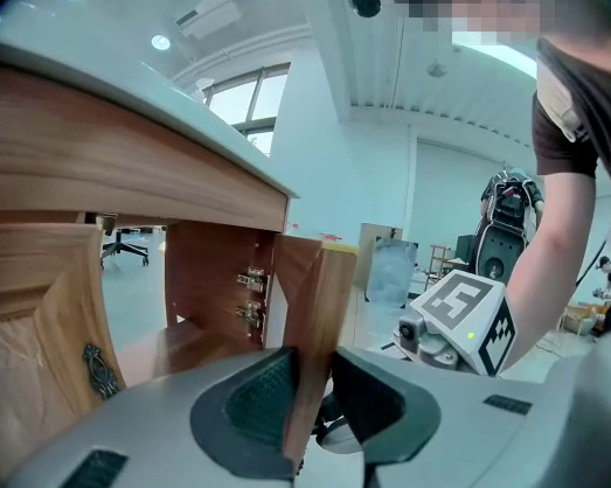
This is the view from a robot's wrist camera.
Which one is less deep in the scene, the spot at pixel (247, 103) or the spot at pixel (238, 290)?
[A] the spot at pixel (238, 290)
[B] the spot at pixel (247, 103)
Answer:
[A]
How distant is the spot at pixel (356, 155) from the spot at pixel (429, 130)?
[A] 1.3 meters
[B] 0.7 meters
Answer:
[A]
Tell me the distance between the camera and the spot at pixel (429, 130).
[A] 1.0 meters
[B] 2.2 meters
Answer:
[B]
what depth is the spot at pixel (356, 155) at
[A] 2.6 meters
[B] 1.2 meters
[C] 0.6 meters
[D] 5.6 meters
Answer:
[A]
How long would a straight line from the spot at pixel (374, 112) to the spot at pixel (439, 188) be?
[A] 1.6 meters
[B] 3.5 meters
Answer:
[A]
